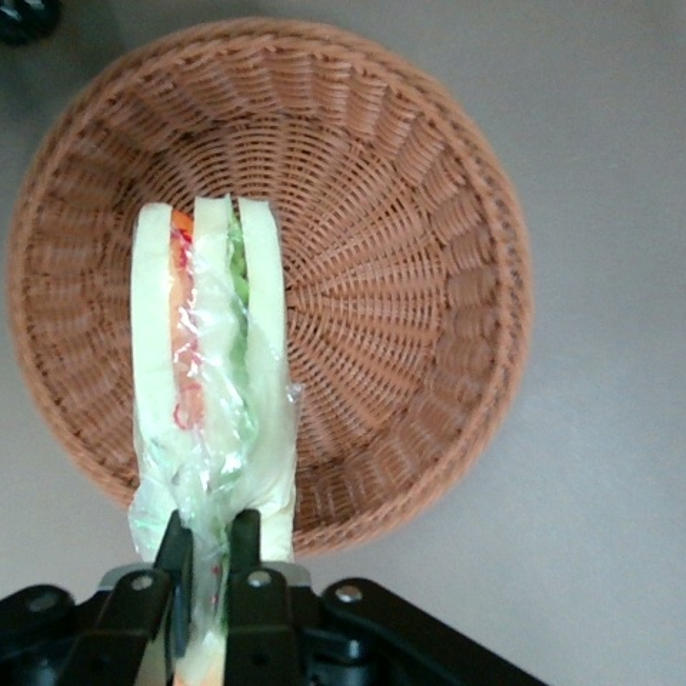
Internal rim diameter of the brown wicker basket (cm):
27
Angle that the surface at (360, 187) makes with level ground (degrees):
4
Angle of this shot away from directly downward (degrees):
11
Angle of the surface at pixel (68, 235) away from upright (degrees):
30
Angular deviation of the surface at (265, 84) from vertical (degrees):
30
